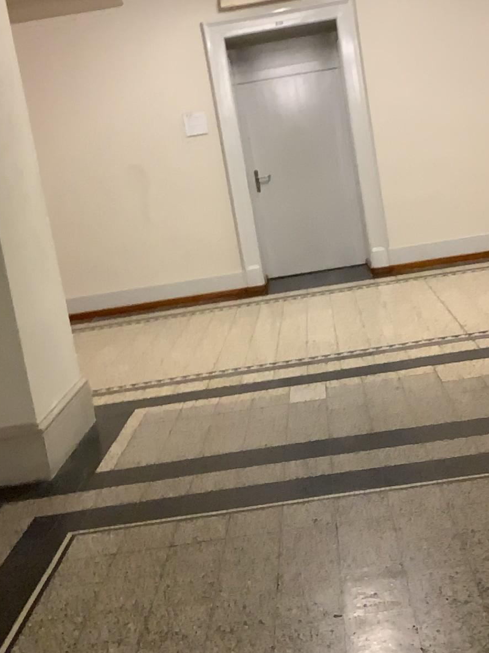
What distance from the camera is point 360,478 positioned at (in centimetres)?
350

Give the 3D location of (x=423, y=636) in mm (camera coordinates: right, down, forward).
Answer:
(477, 820, 2414)

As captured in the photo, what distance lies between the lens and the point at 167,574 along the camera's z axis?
2997 mm

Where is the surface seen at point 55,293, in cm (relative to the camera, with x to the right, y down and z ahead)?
(-99, -18, 467)

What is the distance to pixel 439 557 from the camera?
279cm

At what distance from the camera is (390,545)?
2.93 meters

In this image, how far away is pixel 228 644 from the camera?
2542 millimetres

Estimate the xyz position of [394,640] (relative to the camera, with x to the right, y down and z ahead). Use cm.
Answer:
(40, 83, 242)

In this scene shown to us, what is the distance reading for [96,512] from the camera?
11.8 feet

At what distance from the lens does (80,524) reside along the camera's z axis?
3496mm

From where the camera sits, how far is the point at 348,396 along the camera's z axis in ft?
14.7

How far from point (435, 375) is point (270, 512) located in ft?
5.17

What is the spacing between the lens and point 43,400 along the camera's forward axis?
4.35 metres
